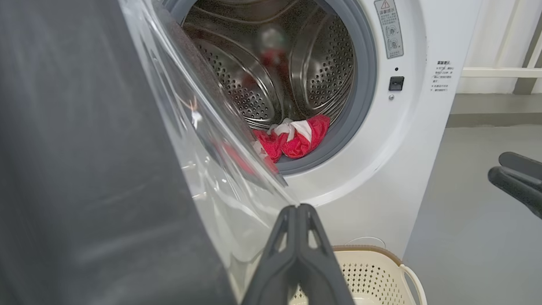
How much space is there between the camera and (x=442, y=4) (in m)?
0.33

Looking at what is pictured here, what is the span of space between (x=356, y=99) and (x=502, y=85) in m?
1.30

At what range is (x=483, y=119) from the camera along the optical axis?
118.4cm

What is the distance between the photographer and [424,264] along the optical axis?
0.63 metres

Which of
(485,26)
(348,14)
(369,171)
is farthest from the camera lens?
(485,26)

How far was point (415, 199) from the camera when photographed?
506 millimetres

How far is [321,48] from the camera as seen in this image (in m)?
0.66

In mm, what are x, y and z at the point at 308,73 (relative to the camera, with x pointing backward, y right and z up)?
(-692, 91, 193)

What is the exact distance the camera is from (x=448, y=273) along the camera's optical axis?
1.988 feet

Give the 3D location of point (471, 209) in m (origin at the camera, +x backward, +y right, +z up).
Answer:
(-0.762, 0.588, -0.169)

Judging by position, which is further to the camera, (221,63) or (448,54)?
(221,63)

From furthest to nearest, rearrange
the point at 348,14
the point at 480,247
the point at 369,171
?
the point at 480,247, the point at 369,171, the point at 348,14

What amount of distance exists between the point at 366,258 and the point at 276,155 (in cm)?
27.5

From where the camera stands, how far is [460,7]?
32.7 cm

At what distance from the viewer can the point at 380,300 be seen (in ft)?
1.80

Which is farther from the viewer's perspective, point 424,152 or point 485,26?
point 485,26

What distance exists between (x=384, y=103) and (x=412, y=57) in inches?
2.97

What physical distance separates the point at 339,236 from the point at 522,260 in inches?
19.22

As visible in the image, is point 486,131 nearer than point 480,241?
No

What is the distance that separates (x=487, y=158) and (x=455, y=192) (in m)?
0.28

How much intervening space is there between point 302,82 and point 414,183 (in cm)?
36.3

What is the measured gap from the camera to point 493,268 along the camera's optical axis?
0.60 meters

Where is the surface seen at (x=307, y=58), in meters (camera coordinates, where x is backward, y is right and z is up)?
(-0.672, 0.087, 0.222)
